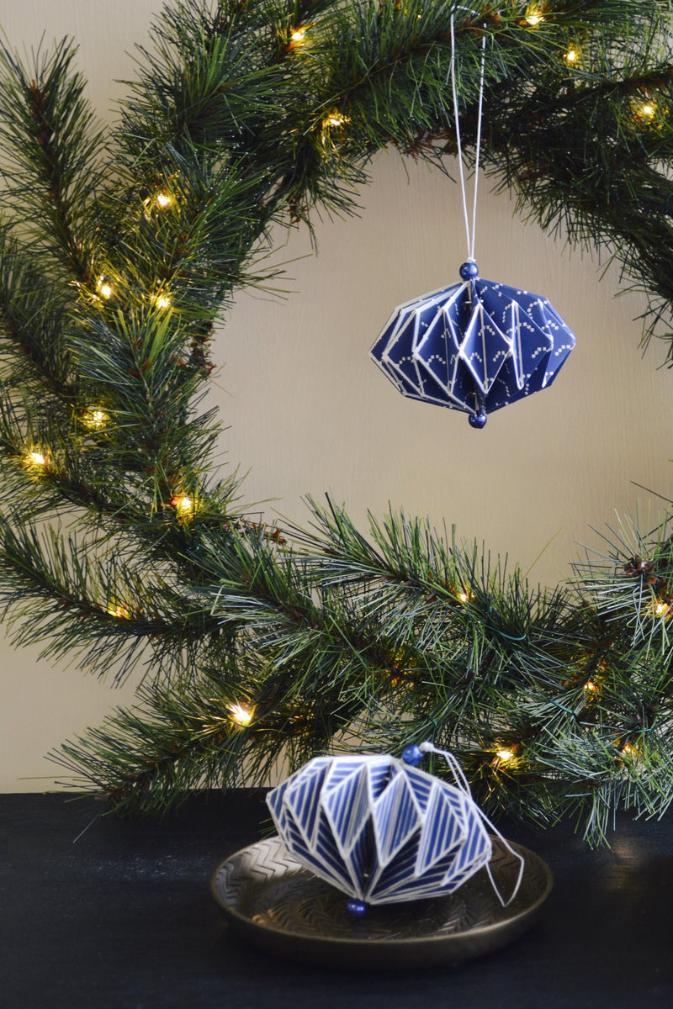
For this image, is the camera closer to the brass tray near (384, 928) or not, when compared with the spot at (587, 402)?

yes

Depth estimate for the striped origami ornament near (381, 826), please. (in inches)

21.2 in

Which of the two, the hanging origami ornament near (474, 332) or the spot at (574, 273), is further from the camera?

the spot at (574, 273)

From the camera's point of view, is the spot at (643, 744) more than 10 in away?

yes

